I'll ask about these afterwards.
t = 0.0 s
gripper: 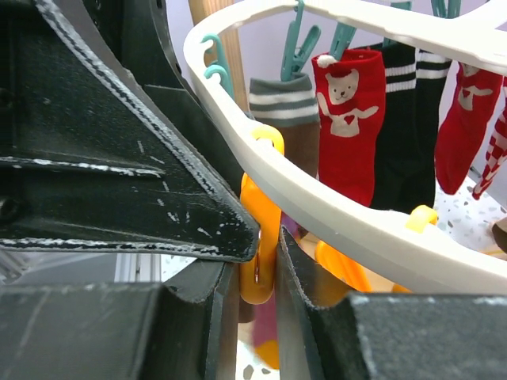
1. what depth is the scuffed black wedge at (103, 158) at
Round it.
3 inches
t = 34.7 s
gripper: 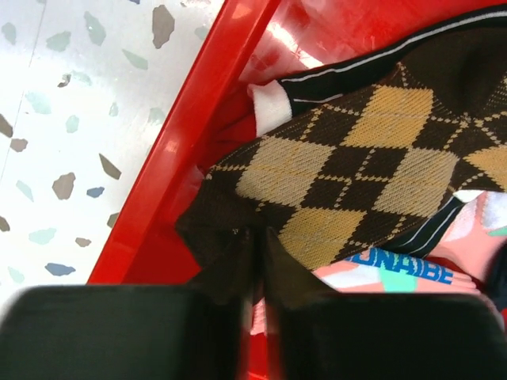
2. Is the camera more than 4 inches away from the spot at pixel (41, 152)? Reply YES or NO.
YES
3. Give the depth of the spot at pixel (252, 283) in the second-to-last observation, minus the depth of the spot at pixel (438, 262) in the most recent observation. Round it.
-4 inches
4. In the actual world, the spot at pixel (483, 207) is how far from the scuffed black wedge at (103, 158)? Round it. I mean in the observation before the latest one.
29 inches
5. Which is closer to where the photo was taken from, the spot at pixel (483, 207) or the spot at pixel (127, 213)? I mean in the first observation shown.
the spot at pixel (127, 213)
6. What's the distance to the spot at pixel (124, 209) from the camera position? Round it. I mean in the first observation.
4 inches
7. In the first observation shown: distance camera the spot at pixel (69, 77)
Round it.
3 inches
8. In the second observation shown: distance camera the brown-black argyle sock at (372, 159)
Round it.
6 inches
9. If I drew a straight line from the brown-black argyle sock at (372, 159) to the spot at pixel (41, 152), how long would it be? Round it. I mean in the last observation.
8 inches
